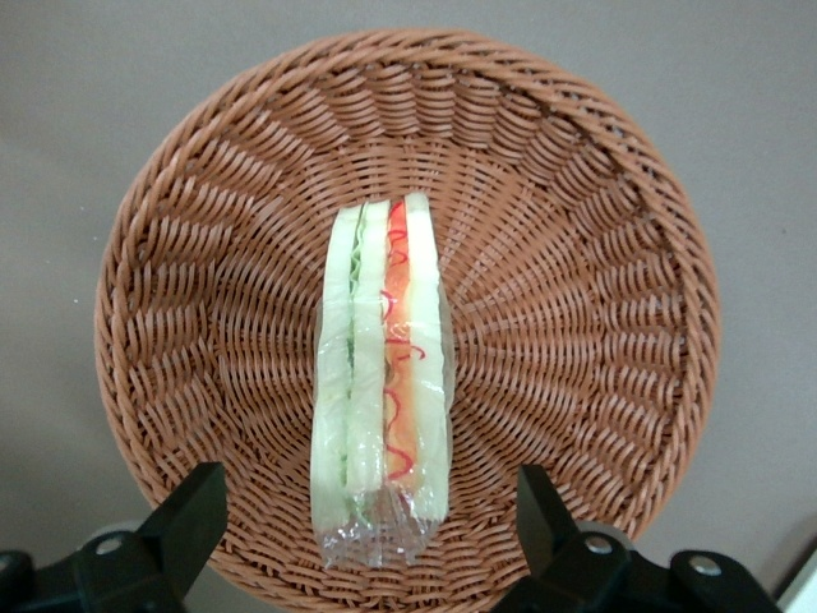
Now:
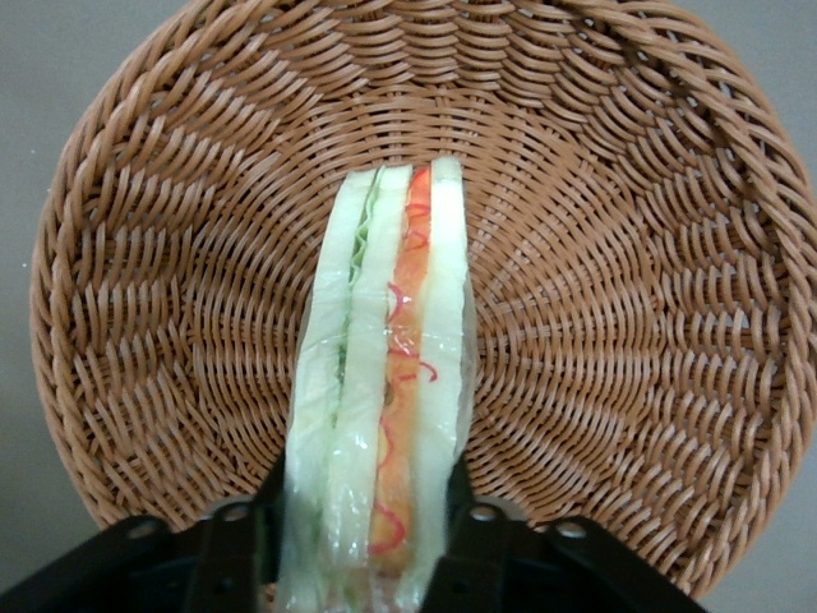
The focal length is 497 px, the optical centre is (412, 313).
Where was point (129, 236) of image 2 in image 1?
[168, 271]
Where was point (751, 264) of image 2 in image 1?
[655, 259]
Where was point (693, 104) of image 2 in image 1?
[595, 142]
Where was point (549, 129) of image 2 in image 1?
[495, 164]
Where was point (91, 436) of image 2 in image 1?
[144, 432]
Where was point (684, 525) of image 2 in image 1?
[628, 473]
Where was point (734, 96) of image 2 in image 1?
[624, 136]
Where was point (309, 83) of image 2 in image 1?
[304, 142]
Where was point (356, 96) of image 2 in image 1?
[341, 148]
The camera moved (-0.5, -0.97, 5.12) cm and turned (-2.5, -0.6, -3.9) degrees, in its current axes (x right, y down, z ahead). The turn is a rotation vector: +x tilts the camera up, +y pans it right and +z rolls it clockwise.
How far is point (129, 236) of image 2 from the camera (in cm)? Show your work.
Same point in image 1: (168, 271)
Lens distortion: small
Corrected for the turn = (168, 271) rotated by (2.5, 0.6, 3.9) degrees = (177, 233)
Disparity in x = 177 - 129 = 48 px
Pixels from centre = 177 - 412 = -235 px
Depth = (focal length * move right - pixels from centre * move ahead) / disparity = (497 * (-0.5) - (-235) * 5.12) / 48 = (-248.5 - (-1203.2)) / 48 = 954.7 / 48 = 19.9 cm
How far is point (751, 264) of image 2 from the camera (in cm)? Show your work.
Same point in image 1: (655, 259)
Lens distortion: small
Corrected for the turn = (655, 259) rotated by (2.5, 0.6, 3.9) degrees = (667, 254)
Disparity in x = 667 - 751 = -84 px
Pixels from centre = 667 - 412 = 255 px
Depth = (focal length * move right - pixels from centre * move ahead) / disparity = (497 * (-0.5) - 255 * 5.12) / (-84) = (-248.5 - 1305.6) / (-84) = -1554.1 / (-84) = 18.5 cm
